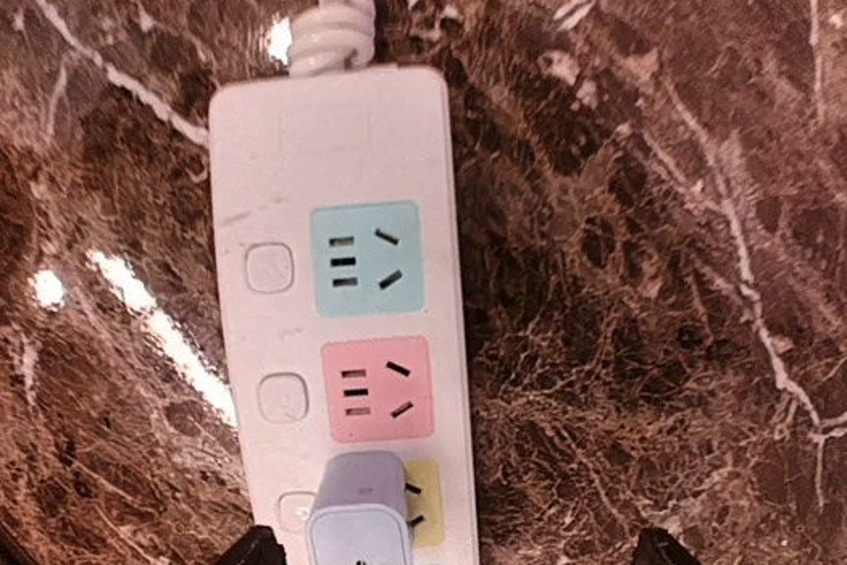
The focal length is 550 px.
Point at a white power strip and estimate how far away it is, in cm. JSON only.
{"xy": [346, 213], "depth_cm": 16.8}
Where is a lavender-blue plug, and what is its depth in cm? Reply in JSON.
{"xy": [362, 552], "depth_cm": 13.3}
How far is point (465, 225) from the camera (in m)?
0.20
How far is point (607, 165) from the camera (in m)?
0.21
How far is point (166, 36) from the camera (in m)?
0.18
